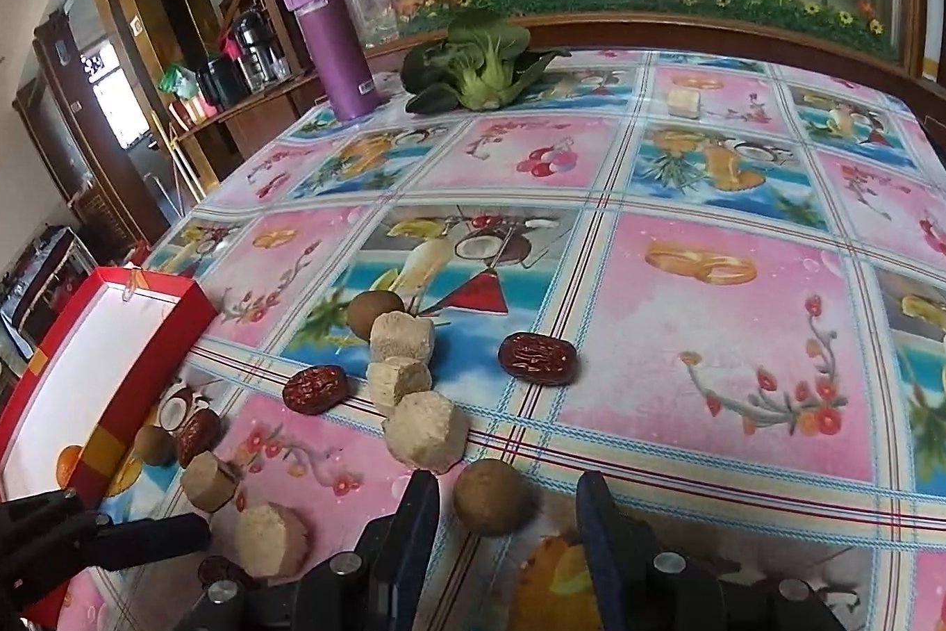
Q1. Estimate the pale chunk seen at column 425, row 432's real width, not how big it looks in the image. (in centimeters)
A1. 3

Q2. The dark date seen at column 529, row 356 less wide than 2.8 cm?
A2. Yep

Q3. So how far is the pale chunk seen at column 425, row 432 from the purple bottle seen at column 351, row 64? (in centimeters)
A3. 50

